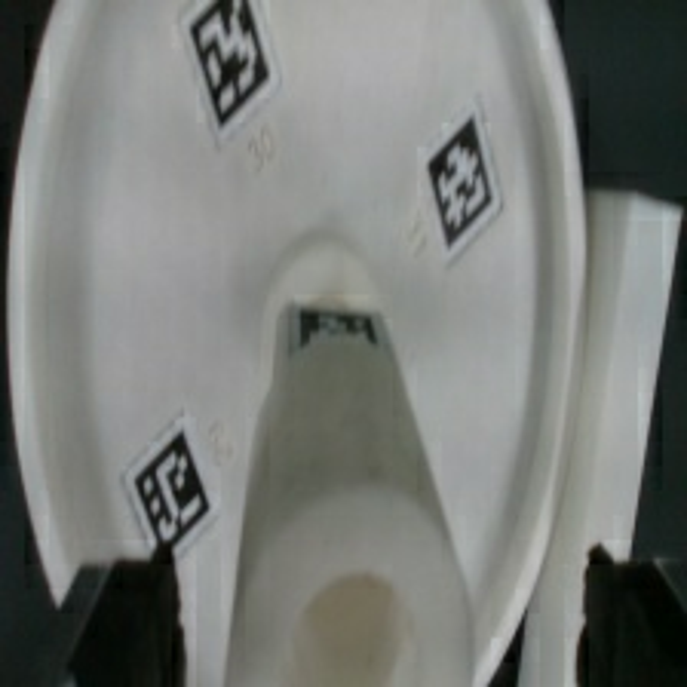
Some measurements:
In the actual world, the spot at <118, 59> is how far from the spot at <387, 470> (meters)? Just the number.
0.131
Work out how far the spot at <222, 194> is from the camera's viewpoint. [meters] Just the number.
0.169
Camera-to-spot at <348, 449> range (meters)? Just the number.
0.079
Find the distance between the spot at <427, 133> and the camera. [meters] Just the number.
0.178
What's the camera-distance offset of the spot at <430, 369> beyond the spot at <387, 470> (meters)? Just the number.
0.112
